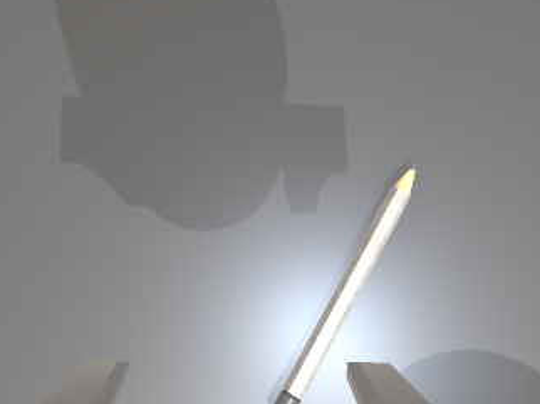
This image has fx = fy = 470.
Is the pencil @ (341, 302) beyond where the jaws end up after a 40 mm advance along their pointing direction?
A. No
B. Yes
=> B.
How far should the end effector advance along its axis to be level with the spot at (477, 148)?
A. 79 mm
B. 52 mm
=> A.
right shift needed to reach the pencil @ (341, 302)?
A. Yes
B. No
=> A.
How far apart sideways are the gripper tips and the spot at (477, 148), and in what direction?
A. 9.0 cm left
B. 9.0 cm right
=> B.
